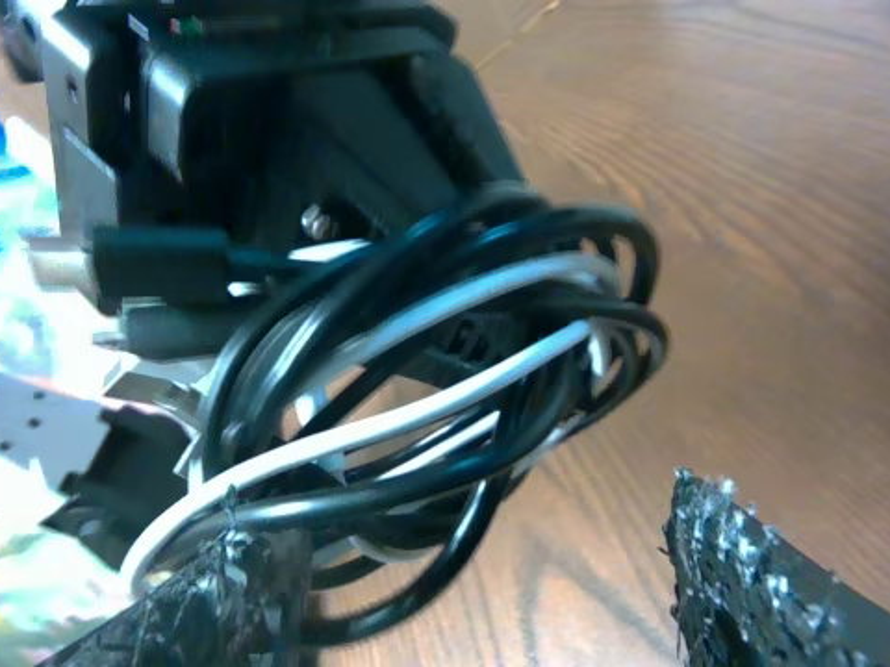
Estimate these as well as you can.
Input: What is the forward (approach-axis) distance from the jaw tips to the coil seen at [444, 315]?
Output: 2.2 cm
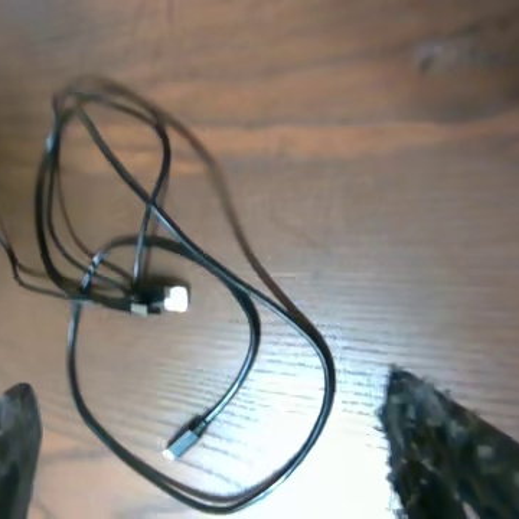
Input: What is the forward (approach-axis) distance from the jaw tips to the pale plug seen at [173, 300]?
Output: 16.9 cm
